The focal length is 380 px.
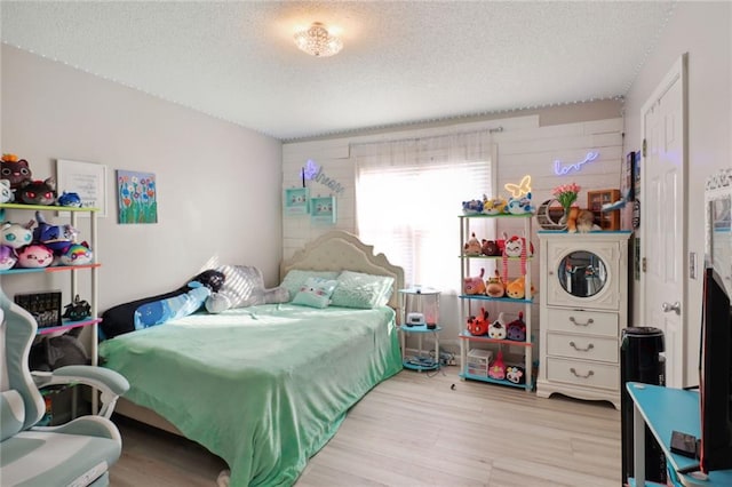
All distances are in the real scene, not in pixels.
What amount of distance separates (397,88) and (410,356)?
2.62 m

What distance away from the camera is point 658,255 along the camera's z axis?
2.25 metres

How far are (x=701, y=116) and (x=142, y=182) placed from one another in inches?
140

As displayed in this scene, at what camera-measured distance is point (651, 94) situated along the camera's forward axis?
92.7 inches

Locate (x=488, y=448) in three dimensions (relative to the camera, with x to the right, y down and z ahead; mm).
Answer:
(760, 1269, 2320)

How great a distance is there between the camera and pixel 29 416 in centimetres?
170

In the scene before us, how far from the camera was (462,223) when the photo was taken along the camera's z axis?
3.43 metres

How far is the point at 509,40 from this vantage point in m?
2.25

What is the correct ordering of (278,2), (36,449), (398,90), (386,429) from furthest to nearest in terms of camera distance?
(398,90)
(386,429)
(278,2)
(36,449)

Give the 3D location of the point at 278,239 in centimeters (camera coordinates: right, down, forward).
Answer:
(-109, -5, 468)

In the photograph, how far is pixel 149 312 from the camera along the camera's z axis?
287cm

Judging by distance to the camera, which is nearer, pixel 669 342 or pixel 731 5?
pixel 731 5

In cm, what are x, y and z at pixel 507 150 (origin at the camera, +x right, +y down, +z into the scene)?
(135, -89, 358)

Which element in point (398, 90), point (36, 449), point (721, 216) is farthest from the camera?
point (398, 90)

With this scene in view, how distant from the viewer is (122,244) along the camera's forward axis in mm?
2924

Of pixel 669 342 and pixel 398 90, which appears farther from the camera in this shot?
pixel 398 90

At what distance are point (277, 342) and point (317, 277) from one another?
1634mm

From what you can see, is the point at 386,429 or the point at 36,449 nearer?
the point at 36,449

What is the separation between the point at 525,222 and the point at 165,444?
319 cm

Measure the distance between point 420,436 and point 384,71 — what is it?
2511 millimetres

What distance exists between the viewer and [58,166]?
8.18 ft

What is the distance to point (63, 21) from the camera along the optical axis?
202 centimetres

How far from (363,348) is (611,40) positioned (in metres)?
2.66
